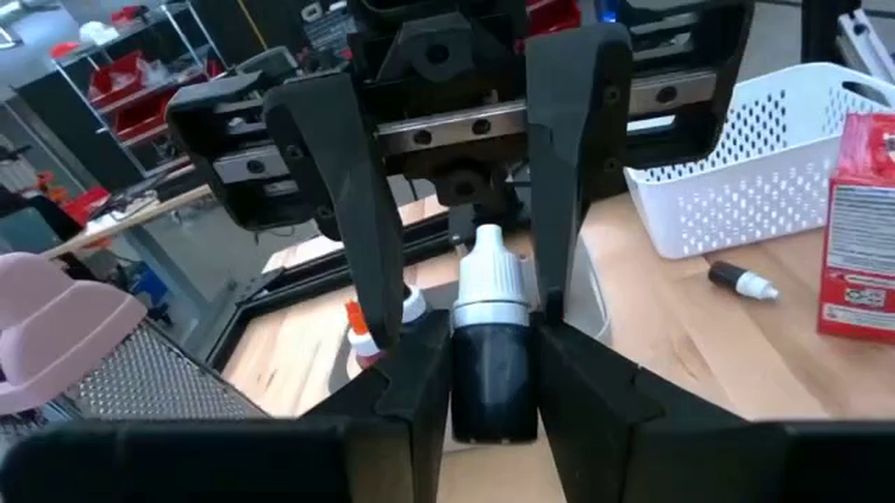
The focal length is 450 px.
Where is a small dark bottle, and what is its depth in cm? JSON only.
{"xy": [492, 393], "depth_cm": 9.2}
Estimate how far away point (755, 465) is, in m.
0.037
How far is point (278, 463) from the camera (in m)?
0.035
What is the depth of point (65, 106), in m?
4.054
